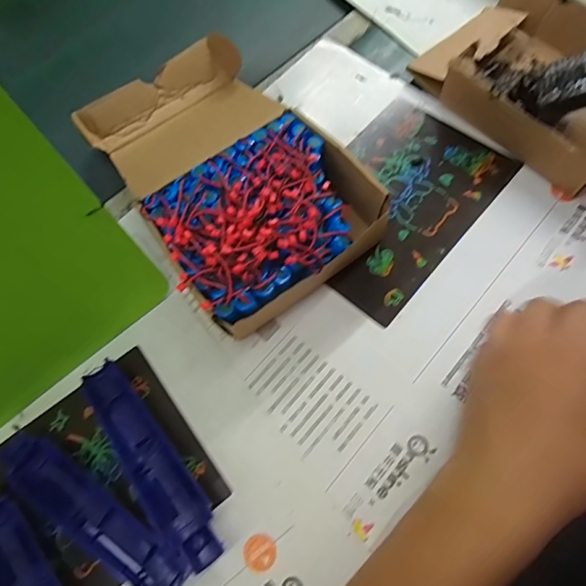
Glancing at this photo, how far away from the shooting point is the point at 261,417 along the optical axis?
0.345 m

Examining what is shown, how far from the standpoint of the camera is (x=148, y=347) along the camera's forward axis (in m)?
0.375

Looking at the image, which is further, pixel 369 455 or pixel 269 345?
pixel 269 345

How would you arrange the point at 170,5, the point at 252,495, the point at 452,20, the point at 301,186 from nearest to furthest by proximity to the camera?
the point at 252,495 < the point at 301,186 < the point at 452,20 < the point at 170,5

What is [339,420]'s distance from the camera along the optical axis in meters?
0.341

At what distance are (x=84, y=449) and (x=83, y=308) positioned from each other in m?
0.387

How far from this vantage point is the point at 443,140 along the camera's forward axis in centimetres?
43.6

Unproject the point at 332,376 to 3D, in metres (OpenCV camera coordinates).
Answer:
(0.031, 0.067, 0.355)

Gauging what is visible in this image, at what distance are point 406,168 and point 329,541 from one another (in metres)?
0.327

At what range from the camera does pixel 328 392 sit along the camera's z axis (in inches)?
13.79

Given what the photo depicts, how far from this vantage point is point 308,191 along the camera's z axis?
0.357 m

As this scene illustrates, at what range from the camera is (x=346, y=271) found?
0.389m

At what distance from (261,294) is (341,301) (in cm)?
7.9

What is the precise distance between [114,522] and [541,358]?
0.303 m

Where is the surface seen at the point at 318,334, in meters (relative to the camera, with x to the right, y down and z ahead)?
(0.021, 0.034, 0.369)

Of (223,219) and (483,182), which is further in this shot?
(483,182)

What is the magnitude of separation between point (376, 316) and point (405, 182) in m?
0.139

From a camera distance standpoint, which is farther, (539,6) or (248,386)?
(539,6)

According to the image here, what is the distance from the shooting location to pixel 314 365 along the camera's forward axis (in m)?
0.360

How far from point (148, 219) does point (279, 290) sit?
12.2 cm

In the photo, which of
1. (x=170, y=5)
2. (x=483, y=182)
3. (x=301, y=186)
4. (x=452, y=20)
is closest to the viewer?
(x=301, y=186)

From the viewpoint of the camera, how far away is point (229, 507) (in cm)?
32.2

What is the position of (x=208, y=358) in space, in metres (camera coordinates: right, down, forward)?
(-0.070, 0.055, 0.369)
